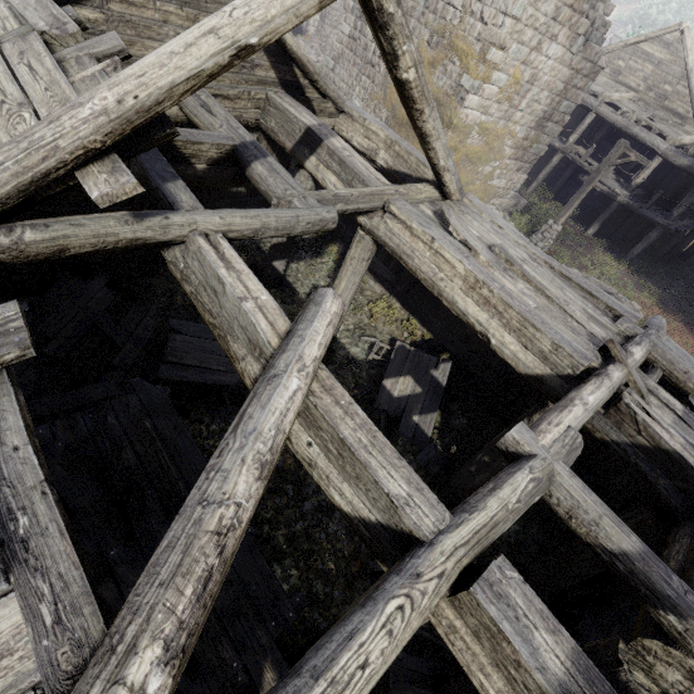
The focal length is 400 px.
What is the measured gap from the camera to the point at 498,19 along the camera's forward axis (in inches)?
494

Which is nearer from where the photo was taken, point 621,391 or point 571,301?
point 621,391

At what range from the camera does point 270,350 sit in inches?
160

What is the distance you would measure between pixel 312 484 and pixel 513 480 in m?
5.22

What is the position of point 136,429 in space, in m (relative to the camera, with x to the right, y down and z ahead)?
(-3.26, 1.28, 6.04)

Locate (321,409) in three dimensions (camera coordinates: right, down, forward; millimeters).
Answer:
(-252, 592, 3767)

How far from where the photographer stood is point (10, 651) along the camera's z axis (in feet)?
6.45

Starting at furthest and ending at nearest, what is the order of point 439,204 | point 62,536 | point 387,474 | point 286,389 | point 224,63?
point 439,204 > point 224,63 > point 387,474 > point 286,389 > point 62,536

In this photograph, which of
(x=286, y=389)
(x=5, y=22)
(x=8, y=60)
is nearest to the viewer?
(x=286, y=389)

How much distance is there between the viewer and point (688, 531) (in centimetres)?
502

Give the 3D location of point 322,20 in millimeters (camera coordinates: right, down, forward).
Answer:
(-1896, -24017, 30135)

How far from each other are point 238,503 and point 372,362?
27.1 ft

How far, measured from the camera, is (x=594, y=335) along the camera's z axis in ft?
22.4

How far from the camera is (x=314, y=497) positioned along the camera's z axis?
8.19m

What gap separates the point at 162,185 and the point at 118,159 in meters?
1.33

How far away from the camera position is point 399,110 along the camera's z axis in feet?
52.8

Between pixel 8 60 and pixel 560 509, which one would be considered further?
pixel 8 60

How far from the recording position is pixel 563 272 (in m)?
8.02

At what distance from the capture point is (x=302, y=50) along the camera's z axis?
9.24 m

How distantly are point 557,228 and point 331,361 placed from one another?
43.4 ft

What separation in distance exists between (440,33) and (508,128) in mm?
4128

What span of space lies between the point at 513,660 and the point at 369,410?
6.55m

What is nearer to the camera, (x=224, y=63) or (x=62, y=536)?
(x=62, y=536)
